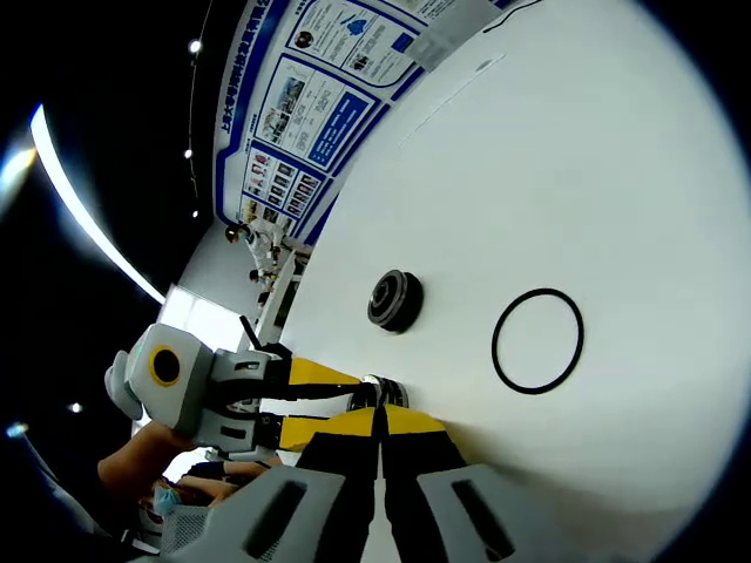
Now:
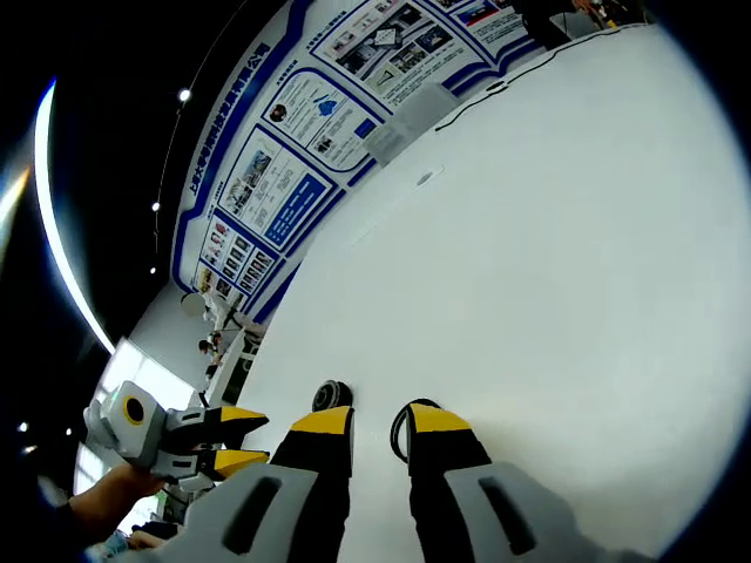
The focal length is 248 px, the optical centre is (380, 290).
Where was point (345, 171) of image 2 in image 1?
[387, 86]
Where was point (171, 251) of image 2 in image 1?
[212, 191]
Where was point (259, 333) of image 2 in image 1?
[310, 253]
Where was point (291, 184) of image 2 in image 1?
[330, 104]
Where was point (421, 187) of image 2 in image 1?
[481, 72]
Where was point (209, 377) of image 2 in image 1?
[261, 305]
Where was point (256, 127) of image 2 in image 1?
[282, 56]
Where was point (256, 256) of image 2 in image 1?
[301, 179]
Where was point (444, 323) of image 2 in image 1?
[555, 180]
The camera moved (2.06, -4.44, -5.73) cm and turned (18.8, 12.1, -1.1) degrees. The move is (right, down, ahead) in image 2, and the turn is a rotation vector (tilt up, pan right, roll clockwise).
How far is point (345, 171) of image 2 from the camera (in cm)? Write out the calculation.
In image 1: (387, 86)
Lens distortion: too large to triangulate
Depth by eye ≈ 208.4 cm
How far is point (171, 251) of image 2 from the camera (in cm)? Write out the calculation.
In image 1: (212, 191)
Lens distortion: too large to triangulate
Depth by eye ≈ 280.9 cm
